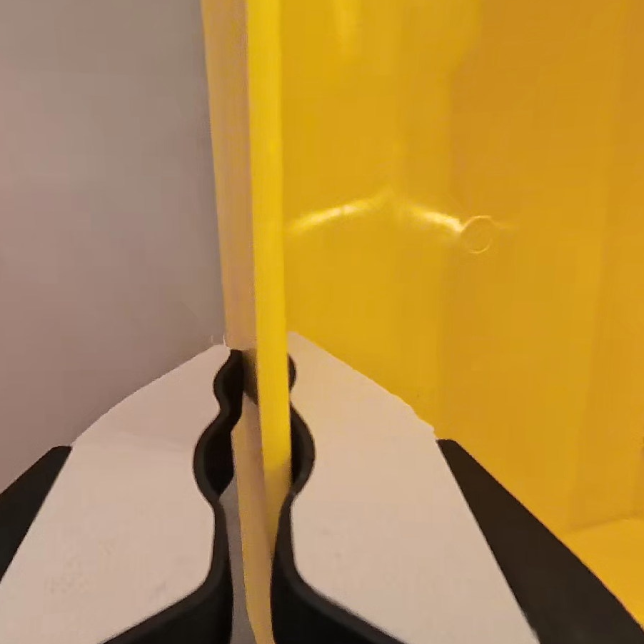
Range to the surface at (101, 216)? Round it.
33 centimeters
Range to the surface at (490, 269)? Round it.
21 centimeters
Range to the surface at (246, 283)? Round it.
11 centimeters
